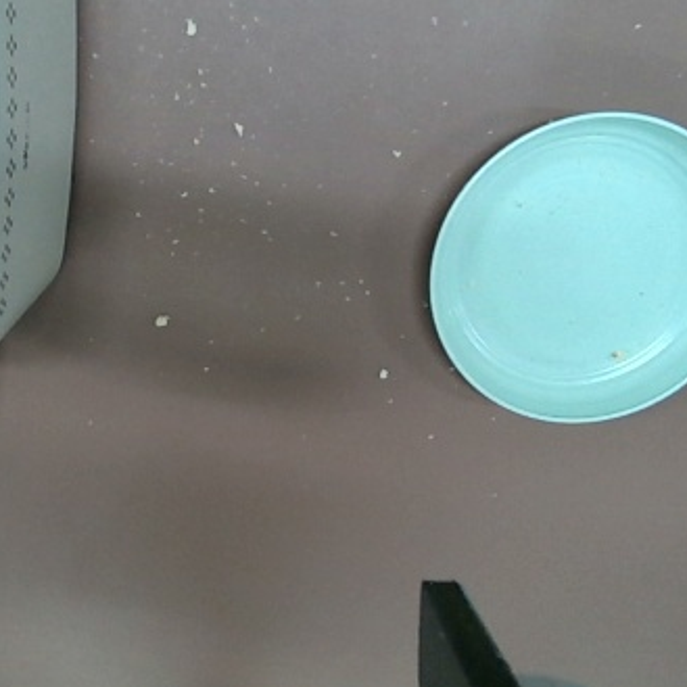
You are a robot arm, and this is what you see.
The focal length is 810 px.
hand lateral shift for the blue plate at (594,272)	9.3 inches right
the blue plate at (594,272) height off gripper centerline, wrist view	1.8 inches up
the blue plate at (594,272) camera range	20.2 inches
